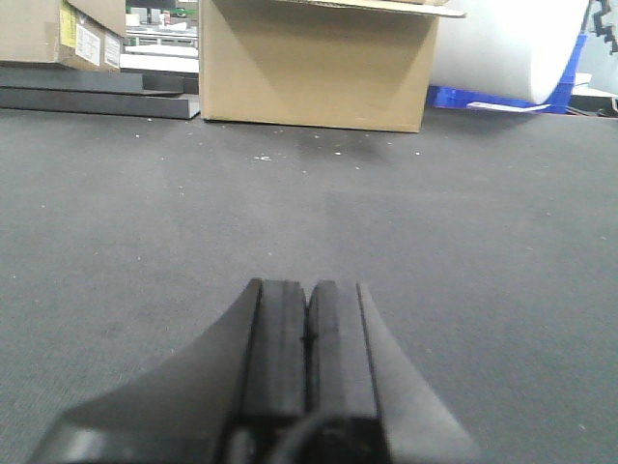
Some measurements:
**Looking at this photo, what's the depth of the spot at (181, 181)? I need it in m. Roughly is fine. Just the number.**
0.63

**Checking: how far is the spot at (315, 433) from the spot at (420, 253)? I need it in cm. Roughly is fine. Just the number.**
42

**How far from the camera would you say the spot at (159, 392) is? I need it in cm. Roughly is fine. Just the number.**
7

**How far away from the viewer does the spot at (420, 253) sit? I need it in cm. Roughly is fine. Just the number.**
48

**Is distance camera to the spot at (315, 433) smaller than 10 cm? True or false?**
true

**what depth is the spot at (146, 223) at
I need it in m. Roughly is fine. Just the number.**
0.50

